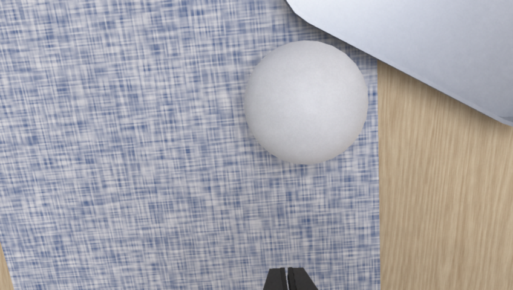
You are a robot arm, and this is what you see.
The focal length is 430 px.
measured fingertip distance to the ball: 9.6 centimeters
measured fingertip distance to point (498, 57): 20.7 centimeters
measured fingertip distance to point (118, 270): 21.5 centimeters
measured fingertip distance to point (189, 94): 16.6 centimeters
